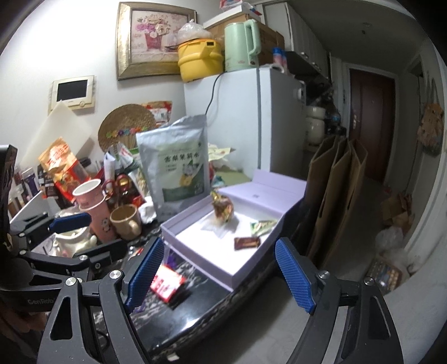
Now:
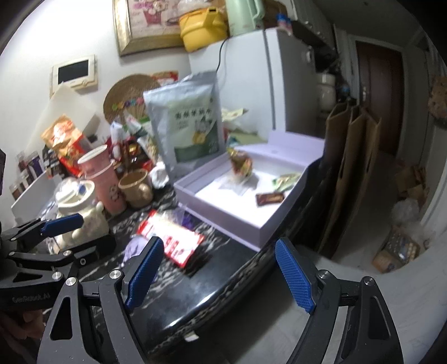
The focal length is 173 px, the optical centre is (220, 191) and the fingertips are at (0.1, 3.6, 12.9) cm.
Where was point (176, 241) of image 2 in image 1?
[161, 279]
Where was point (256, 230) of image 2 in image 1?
[229, 276]
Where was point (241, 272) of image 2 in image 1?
[216, 308]
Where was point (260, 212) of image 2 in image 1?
[236, 255]
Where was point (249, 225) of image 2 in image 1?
[223, 272]
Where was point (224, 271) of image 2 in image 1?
[202, 306]
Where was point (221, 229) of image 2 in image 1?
[201, 269]
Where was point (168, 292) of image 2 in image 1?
[153, 320]
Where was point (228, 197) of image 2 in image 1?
[209, 240]
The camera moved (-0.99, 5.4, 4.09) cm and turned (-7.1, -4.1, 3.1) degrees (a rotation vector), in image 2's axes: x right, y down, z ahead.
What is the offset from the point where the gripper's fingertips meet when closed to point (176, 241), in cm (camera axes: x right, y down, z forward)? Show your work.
In image 1: (161, 279)
Lens distortion: too large to triangulate
Depth by eye: about 26.5 cm
Right of the camera: about -7.1 cm
Down from the camera: about 8.1 cm
From the fingertips = (right, down, depth) - fingertips = (-7.1, 8.1, 26.5) - (0.1, 3.6, 12.9) = (-7.2, 4.5, 13.6) cm
Between the fingers? no
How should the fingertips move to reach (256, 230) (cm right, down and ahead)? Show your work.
In image 1: (229, 276)
Lens distortion: too large to triangulate
Depth by eye: about 24.7 cm
Right of the camera: about 5.4 cm
Down from the camera: about 5.8 cm
From the fingertips = (right, down, depth) - fingertips = (5.4, 5.8, 24.7) - (0.1, 3.6, 12.9) = (5.3, 2.2, 11.8) cm
Between the fingers? no
